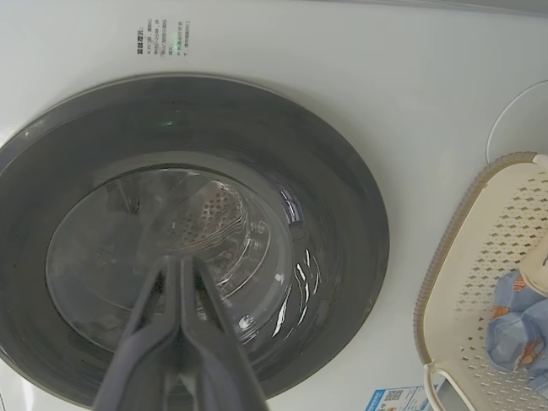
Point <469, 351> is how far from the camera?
58.0 cm
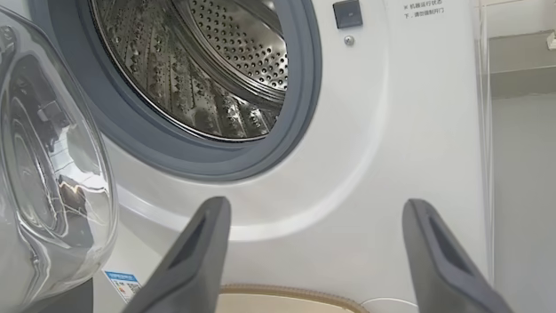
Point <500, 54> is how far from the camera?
111.3 cm
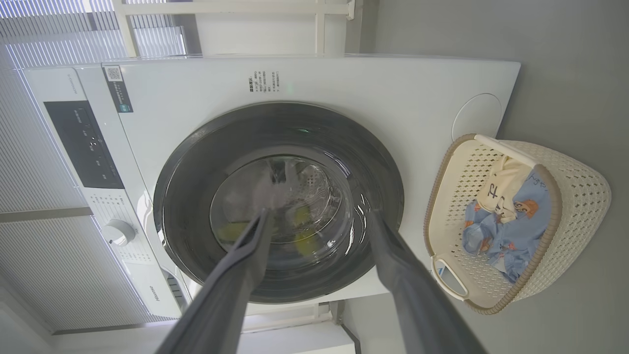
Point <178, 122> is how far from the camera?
37.9 cm
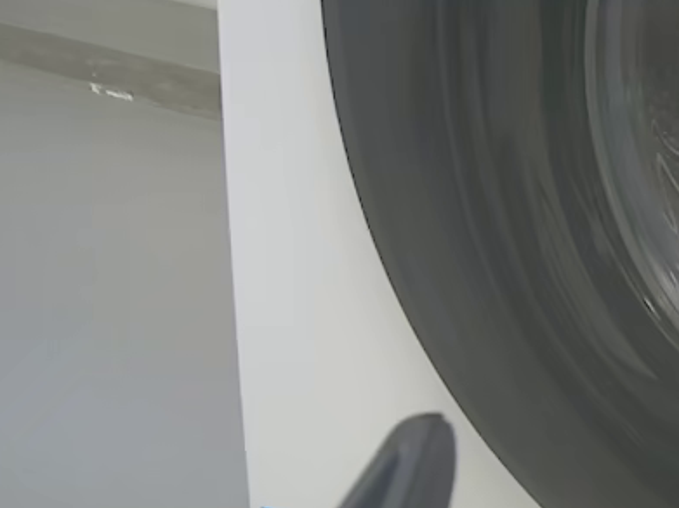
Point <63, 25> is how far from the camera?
142.2 cm
